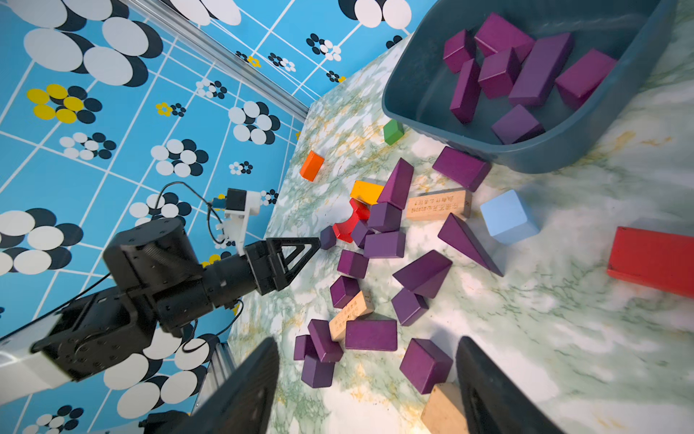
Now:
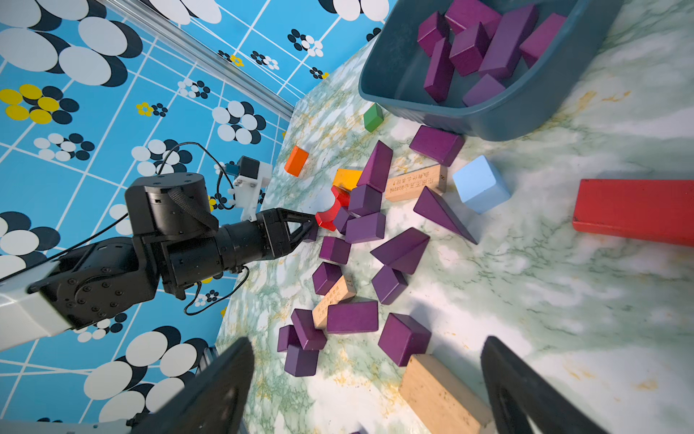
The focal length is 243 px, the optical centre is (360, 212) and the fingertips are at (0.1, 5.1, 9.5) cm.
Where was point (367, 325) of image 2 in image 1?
[385, 344]
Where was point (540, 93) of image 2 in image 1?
[578, 136]
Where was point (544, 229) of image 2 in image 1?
[575, 270]
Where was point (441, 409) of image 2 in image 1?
out of view
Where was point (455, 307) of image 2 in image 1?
[478, 338]
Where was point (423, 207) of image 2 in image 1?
[447, 235]
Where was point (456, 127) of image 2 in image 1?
[483, 155]
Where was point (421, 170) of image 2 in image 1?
[445, 194]
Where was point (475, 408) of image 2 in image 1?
out of view
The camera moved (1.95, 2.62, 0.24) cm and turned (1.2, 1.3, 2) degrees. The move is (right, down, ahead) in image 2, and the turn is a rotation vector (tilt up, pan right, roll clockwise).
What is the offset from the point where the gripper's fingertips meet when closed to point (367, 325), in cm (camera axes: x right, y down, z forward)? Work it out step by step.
Match in image 1: (385, 344)
Lens distortion: small
Corrected for the turn = (385, 344) rotated by (-1.2, -1.3, -2) degrees = (384, 349)
Shift in y = 349 − 325 = 24 px
Pixels from centre = 349 − 212 = 137 px
Depth = (focal length × move down − pixels from centre × move ahead) / shift = (243 × 2.62 − 137 × 0.24) / 24 = (636.66 − 32.88) / 24 = 603.78 / 24 = 25.2 cm
Right of the camera ≈ 0.7 cm
Down from the camera ≈ 11.0 cm
Offset = (right, down, depth) − fingertips = (0.7, 11.0, 25.2) − (0.1, 5.1, 9.5) = (0.6, 5.9, 15.7) cm
Between the fingers? no
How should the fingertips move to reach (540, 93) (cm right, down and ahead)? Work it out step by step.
Match in image 1: (578, 136)
Lens distortion: small, but non-square pixels can throw off triangulation
Estimated depth ≈ 16.7 cm
Right of the camera ≈ 12.4 cm
Down from the camera ≈ -7.6 cm
Offset = (right, down, depth) − fingertips = (12.4, -7.6, 16.7) − (0.1, 5.1, 9.5) = (12.3, -12.7, 7.2) cm
Between the fingers? no
